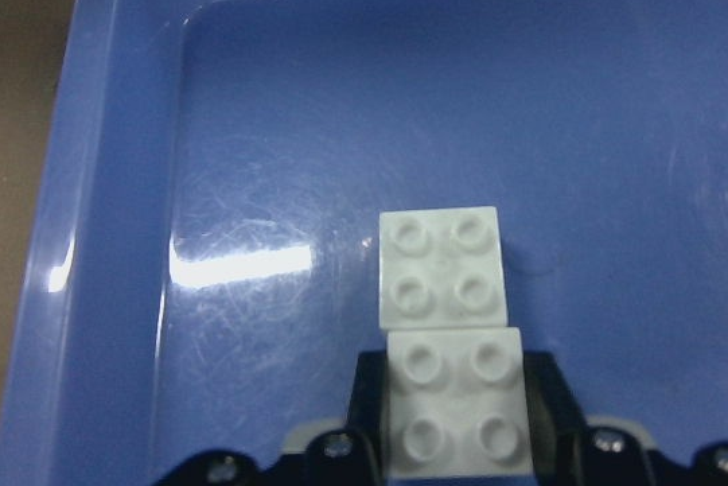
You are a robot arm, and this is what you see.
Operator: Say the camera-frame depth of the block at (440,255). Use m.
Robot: 0.164 meters
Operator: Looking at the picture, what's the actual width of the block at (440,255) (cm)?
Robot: 3.1 centimeters
